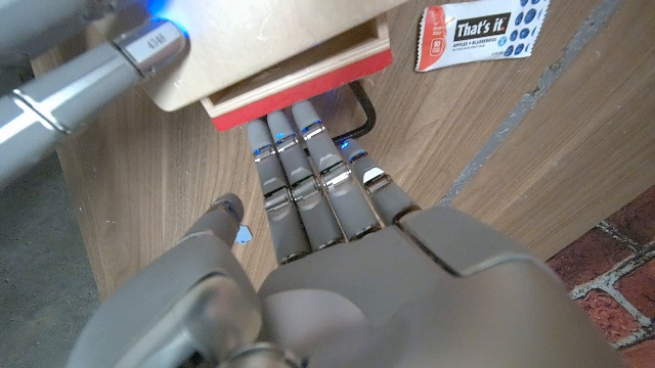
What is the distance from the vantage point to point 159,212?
320mm

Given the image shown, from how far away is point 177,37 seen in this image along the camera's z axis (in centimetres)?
11.6

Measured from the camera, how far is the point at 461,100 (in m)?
0.245

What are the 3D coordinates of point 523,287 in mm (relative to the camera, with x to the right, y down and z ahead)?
(46, 21, 53)

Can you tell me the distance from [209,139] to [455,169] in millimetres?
303

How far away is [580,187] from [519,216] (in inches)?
3.10

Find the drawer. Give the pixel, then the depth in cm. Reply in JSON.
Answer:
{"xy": [306, 91], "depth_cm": 13.7}

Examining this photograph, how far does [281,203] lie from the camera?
0.112m

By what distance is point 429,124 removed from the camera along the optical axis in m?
0.258

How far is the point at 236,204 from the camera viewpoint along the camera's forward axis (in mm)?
121

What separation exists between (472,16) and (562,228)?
36.2 cm

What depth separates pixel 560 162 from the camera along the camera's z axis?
0.294 m

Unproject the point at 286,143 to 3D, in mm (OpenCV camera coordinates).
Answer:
(-21, -24, 130)

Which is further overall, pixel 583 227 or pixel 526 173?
pixel 583 227

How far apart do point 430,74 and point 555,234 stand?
353mm

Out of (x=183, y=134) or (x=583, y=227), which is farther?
(x=583, y=227)

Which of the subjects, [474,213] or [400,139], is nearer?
[400,139]

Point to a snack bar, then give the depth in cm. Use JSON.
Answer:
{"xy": [481, 33], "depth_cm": 20.2}

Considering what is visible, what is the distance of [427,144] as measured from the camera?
0.273m
